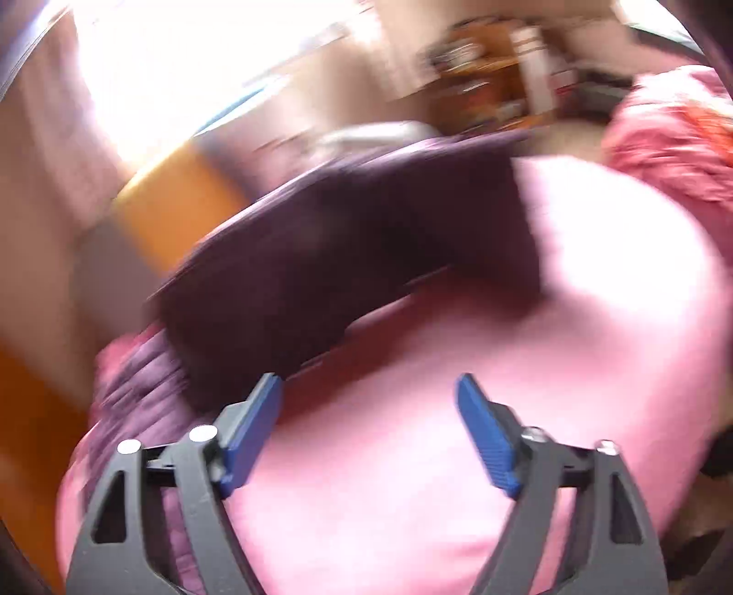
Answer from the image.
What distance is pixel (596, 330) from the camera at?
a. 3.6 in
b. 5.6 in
b.
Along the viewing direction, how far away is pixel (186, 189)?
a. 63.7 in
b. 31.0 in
b.
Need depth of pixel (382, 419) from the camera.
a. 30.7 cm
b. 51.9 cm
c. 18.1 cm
c.
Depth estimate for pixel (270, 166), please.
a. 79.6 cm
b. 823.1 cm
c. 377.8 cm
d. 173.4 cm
a.
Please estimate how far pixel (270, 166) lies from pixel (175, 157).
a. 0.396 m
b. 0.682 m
a.
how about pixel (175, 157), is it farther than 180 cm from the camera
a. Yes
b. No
b.
